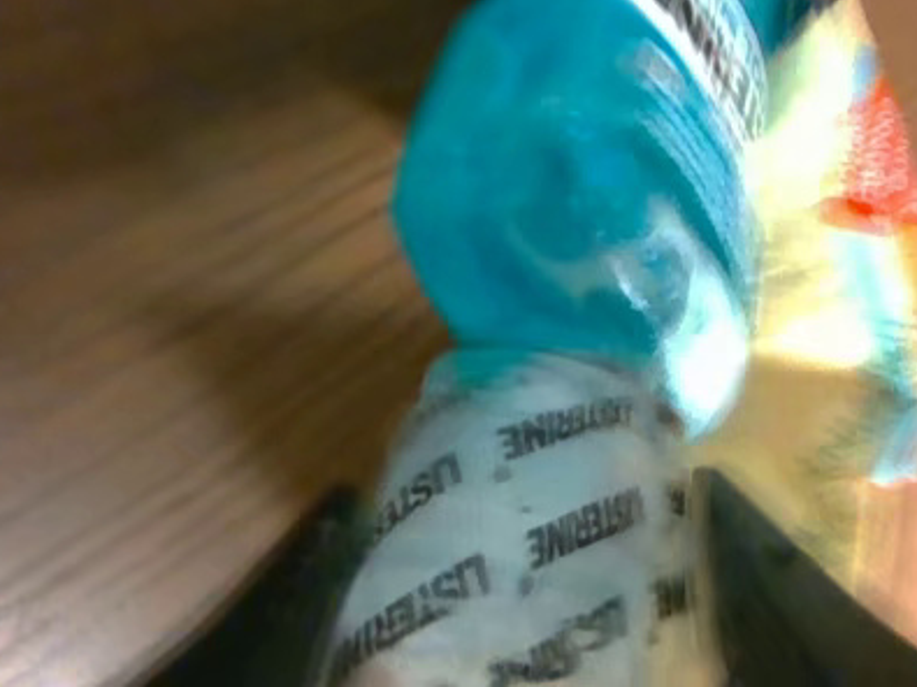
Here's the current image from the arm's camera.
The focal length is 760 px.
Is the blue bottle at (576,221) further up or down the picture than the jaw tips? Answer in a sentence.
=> In the picture, the blue bottle at (576,221) appears further up.
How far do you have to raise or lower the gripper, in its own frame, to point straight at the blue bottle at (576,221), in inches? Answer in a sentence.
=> In the tool frame, the vertical correction needed to align with the blue bottle at (576,221) is 1.2in up.
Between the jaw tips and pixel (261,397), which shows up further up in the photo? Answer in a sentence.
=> Pixel (261,397) is further up in the photo.
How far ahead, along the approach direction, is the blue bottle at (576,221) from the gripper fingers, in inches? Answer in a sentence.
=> Along the gripper's pointing direction, the blue bottle at (576,221) lies ahead of the fingertips by 1.3in.
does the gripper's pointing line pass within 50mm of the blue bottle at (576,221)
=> Yes
